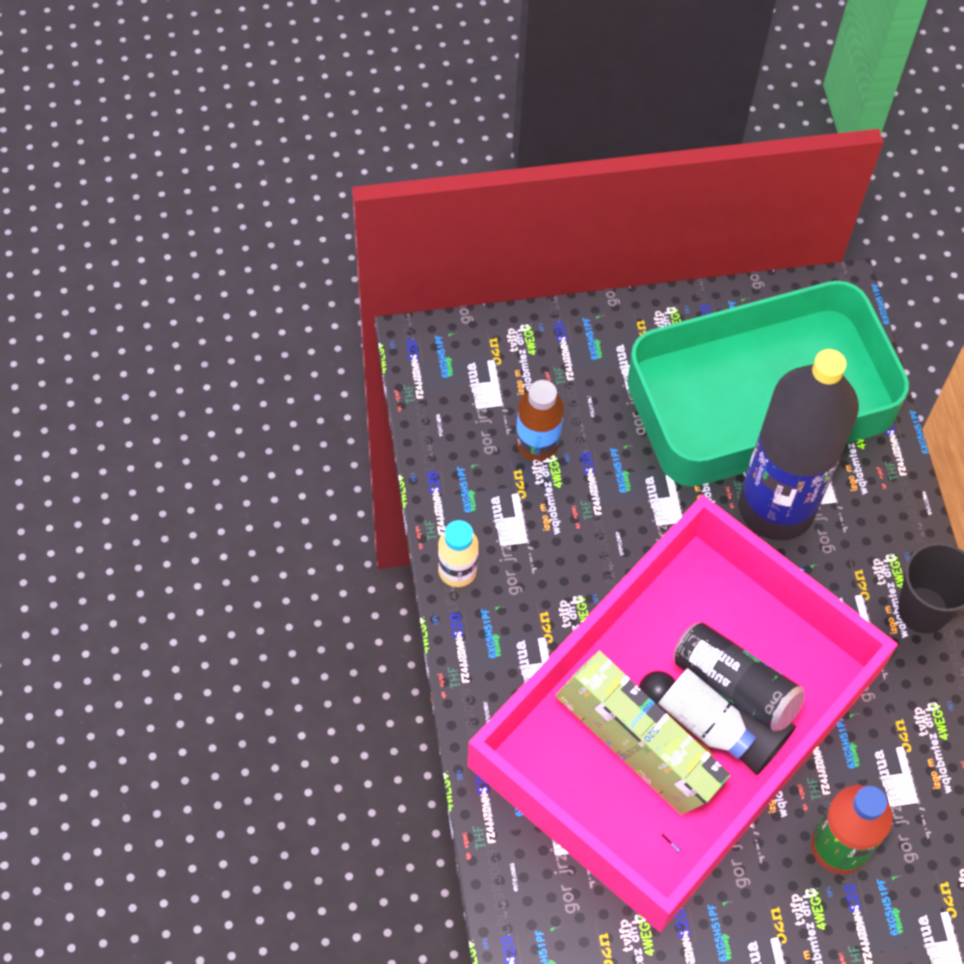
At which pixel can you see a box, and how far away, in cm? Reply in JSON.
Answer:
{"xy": [642, 735], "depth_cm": 179.2}

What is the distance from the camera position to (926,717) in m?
1.949

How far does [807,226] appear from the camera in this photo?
7.499 ft

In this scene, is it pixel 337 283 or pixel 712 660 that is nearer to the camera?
pixel 712 660

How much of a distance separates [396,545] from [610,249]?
32.25 inches

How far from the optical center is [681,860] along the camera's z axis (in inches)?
73.53

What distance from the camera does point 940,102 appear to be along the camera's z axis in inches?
136.46

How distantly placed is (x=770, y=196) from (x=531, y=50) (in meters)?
0.969

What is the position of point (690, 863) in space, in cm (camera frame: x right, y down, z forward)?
(21.3, 38.9, 186.7)

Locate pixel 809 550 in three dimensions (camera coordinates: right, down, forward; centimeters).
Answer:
(36.5, 7.7, 203.6)

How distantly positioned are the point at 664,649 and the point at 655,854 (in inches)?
8.94

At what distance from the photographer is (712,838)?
187.9 centimetres

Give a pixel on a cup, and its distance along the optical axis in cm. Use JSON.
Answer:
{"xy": [932, 587], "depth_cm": 200.9}

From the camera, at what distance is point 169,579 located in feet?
9.753

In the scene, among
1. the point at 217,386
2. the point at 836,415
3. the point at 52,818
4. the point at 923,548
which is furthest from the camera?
the point at 217,386

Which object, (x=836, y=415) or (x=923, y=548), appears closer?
(x=836, y=415)

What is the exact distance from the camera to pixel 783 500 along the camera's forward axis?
1.958m

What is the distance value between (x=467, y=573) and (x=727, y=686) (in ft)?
1.031

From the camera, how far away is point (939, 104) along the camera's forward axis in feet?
11.364
